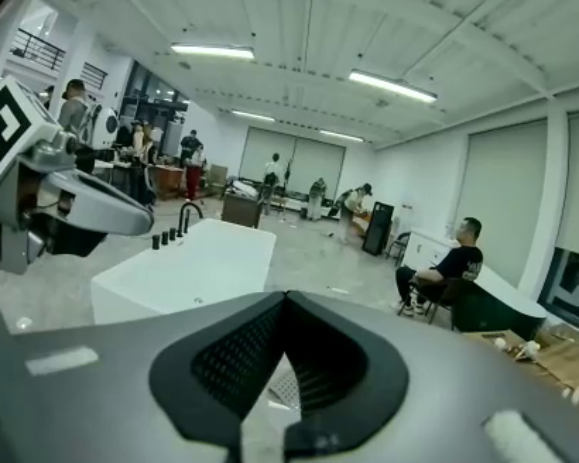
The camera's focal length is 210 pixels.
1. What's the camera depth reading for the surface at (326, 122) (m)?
The camera is 4.26 meters from the surface at (326, 122).
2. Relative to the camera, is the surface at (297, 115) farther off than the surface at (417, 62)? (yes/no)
Yes
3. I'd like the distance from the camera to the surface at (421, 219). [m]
Maybe 3.74 meters.
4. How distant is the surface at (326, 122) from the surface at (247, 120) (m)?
The distance is about 1.89 meters.
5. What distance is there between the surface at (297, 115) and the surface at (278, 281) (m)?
Around 3.64 meters, point to point.
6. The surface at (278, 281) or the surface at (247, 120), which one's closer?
The surface at (278, 281) sits closer.
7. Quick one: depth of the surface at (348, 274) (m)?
3.03 meters from the camera.
